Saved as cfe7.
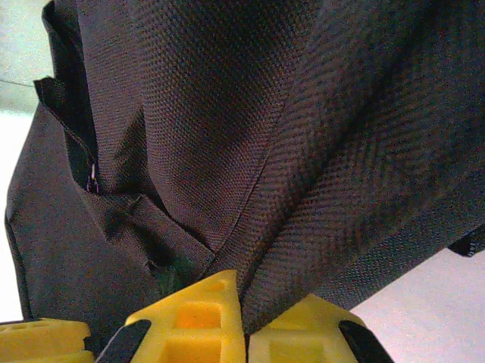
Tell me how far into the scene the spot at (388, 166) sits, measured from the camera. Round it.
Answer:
5 cm
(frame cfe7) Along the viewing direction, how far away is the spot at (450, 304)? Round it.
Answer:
10 cm
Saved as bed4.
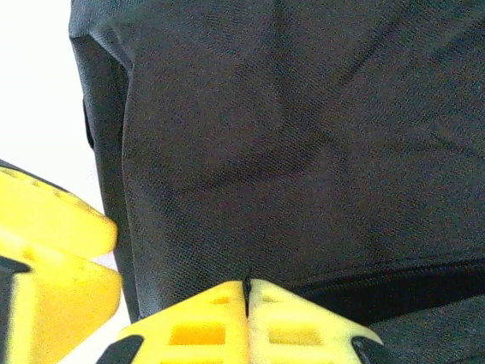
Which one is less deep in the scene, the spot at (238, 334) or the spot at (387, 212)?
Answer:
the spot at (238, 334)
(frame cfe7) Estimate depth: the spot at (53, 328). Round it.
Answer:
20 cm
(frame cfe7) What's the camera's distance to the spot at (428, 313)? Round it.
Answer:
11 cm
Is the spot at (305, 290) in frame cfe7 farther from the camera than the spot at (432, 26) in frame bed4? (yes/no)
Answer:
no
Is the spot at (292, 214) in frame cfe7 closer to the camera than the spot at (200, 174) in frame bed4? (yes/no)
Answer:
yes
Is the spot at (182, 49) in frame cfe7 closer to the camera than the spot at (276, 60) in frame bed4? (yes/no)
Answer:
yes
